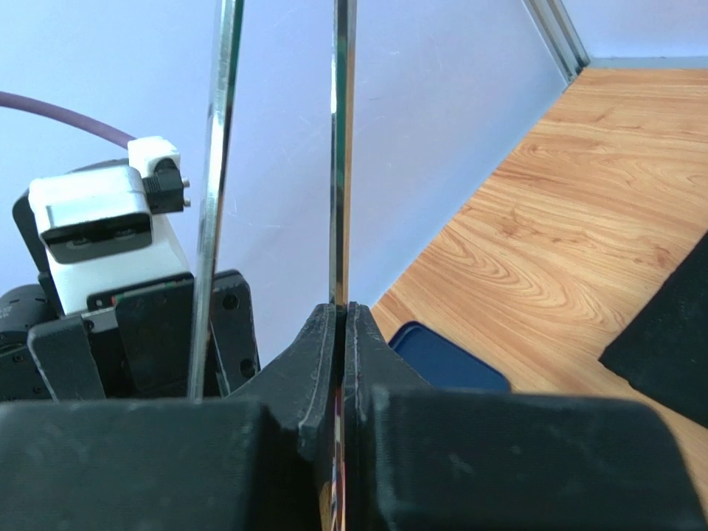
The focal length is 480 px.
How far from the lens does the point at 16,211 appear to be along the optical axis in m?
0.259

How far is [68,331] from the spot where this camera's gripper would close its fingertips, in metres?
0.121

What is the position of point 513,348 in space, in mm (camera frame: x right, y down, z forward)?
(170, 88, 511)

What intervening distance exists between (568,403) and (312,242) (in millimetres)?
666

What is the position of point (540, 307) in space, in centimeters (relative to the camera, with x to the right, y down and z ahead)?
(20.2, 4.5, 51.9)

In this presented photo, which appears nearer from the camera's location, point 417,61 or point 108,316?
point 108,316

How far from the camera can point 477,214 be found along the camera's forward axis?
2.222 ft

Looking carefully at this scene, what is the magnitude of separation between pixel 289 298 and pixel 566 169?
0.419m

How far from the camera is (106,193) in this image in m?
0.187

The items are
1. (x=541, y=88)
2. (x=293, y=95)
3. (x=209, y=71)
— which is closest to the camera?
(x=209, y=71)

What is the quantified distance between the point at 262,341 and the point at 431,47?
488 mm

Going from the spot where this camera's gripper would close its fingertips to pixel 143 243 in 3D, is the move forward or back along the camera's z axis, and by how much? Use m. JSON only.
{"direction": "forward", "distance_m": 0.061}

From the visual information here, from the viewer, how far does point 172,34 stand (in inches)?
20.28

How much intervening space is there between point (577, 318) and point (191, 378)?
15.78 inches

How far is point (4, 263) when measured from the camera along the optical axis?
53.2 centimetres

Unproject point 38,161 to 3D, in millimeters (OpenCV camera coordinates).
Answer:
(-348, -114, 508)

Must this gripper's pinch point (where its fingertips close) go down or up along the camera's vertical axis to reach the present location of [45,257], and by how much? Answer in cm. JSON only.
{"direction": "up", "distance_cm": 2.1}

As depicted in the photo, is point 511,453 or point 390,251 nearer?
point 511,453

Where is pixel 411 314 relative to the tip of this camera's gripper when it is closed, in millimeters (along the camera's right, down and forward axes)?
(82, 49, 496)

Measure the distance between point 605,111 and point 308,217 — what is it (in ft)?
1.374

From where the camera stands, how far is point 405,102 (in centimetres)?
66.6

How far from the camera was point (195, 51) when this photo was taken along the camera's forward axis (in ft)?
1.743

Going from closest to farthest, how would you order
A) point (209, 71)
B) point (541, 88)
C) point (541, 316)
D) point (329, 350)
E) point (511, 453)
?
point (511, 453)
point (329, 350)
point (541, 316)
point (209, 71)
point (541, 88)

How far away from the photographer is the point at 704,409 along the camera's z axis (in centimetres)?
35.8

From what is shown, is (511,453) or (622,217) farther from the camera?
(622,217)

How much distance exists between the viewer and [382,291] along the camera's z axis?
2.454ft

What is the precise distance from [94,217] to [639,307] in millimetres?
458
